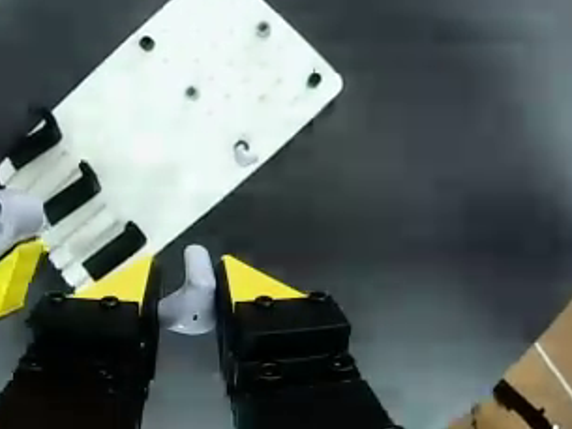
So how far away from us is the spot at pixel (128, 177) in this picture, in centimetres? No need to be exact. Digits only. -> 31
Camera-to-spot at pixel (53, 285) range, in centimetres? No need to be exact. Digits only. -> 33
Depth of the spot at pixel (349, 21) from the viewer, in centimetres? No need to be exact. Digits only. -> 31
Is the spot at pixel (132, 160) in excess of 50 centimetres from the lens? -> no
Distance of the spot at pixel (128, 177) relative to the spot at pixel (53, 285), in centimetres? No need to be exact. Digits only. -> 13
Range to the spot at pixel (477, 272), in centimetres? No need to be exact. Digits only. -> 34
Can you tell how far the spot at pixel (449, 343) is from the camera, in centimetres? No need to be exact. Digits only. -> 35
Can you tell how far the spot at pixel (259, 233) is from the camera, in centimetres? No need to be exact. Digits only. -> 33
